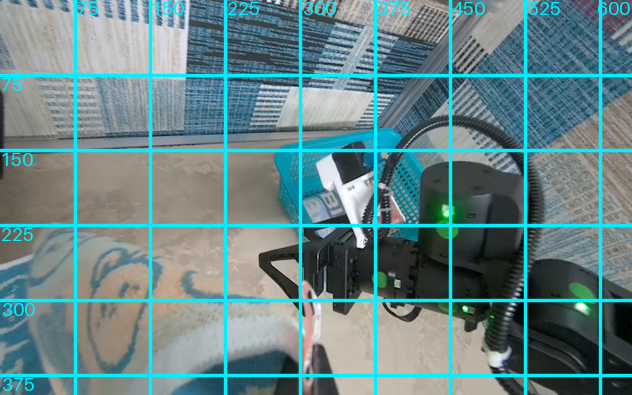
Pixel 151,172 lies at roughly 48.0 centimeters from the camera.
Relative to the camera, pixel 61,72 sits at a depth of 39.0 centimeters.
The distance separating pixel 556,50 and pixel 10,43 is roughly 84.2 centimeters.
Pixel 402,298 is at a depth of 25.5 centimeters.
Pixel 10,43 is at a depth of 34.0 centimeters.
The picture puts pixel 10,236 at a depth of 35.3 centimeters.
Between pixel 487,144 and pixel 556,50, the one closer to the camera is pixel 556,50.
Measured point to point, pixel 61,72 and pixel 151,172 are 17.3 centimeters apart.
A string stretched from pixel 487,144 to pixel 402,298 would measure 52.7 centimeters.
